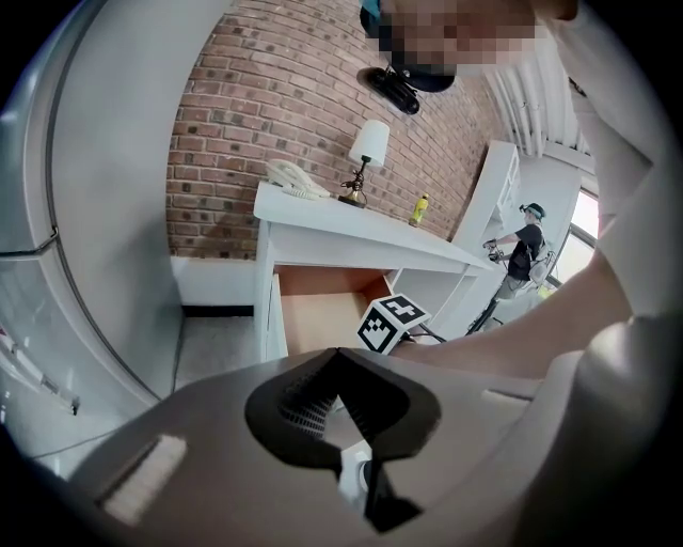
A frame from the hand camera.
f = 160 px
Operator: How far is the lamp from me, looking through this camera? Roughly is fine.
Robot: 55 centimeters
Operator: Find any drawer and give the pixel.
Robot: 320,316
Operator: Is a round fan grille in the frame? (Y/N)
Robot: N
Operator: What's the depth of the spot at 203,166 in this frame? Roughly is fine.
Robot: 45 centimeters
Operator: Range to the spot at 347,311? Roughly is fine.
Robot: 43 centimeters
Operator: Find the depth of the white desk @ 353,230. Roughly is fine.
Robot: 21 centimeters
